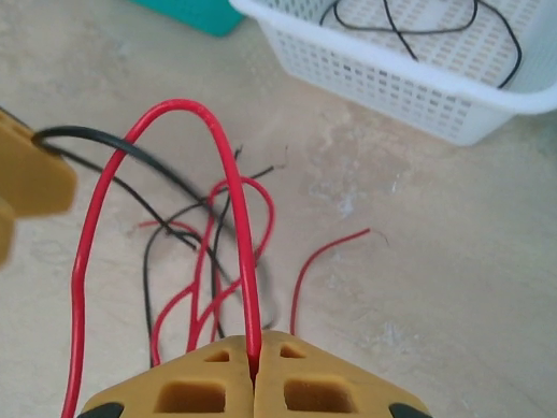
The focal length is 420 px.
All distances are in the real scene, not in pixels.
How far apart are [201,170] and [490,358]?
0.269 metres

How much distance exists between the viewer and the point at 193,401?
7.3cm

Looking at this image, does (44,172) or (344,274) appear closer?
(44,172)

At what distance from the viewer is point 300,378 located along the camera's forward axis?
2.88 inches

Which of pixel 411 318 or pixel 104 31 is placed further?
pixel 104 31

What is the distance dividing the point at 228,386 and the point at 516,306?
0.302 meters

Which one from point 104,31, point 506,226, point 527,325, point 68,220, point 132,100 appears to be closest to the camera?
point 527,325

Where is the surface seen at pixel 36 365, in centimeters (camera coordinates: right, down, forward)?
(-18.6, 12.0, 31.4)

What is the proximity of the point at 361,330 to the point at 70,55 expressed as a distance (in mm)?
427

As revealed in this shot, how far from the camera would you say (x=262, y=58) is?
43.8 centimetres

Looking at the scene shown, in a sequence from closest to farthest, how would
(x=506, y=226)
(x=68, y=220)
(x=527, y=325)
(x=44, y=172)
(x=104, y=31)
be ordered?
1. (x=44, y=172)
2. (x=527, y=325)
3. (x=506, y=226)
4. (x=68, y=220)
5. (x=104, y=31)

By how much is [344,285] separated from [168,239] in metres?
0.149

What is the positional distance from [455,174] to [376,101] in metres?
0.090

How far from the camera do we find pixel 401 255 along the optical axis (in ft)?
1.094

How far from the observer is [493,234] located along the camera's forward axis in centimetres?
33.6

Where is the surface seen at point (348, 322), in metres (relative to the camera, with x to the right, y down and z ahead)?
(0.051, 0.083, 0.313)

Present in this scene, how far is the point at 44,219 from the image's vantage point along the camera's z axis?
1.217ft

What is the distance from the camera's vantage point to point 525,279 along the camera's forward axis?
319 mm

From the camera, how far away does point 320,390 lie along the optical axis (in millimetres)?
74

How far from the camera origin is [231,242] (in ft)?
1.145

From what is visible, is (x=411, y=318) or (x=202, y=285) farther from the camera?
(x=202, y=285)

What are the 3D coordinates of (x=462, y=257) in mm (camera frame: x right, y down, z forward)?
(140, 37, 330)

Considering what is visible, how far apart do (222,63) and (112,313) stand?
0.270 metres
